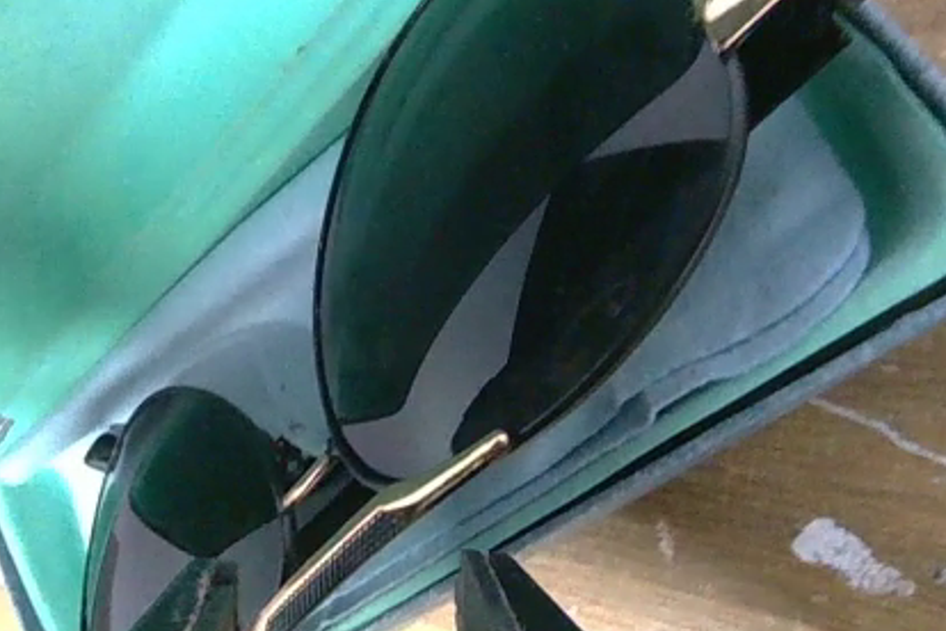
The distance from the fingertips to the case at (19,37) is 7 cm.
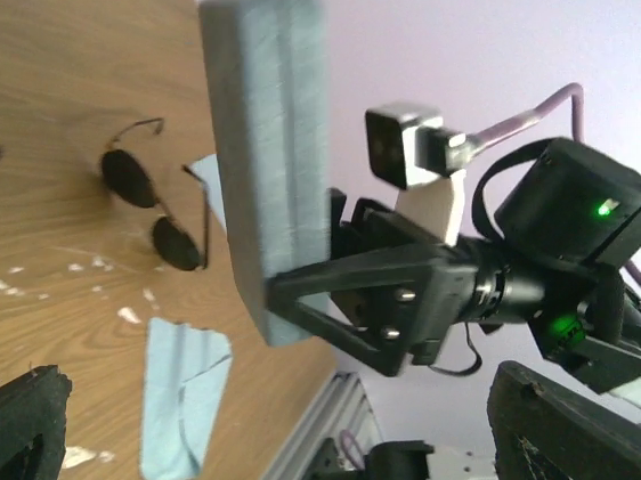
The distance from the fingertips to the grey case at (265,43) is 12 cm.
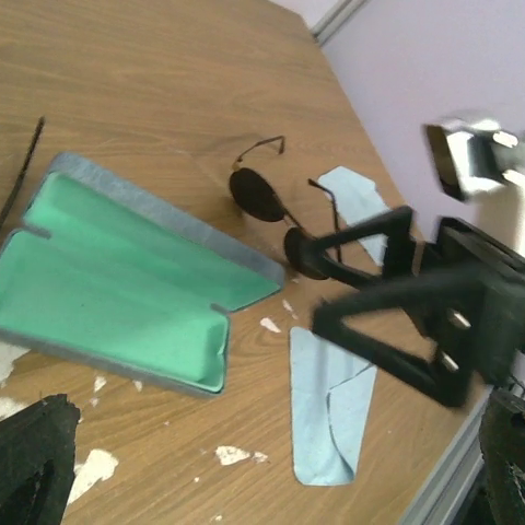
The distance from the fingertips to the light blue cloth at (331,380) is 32 cm.
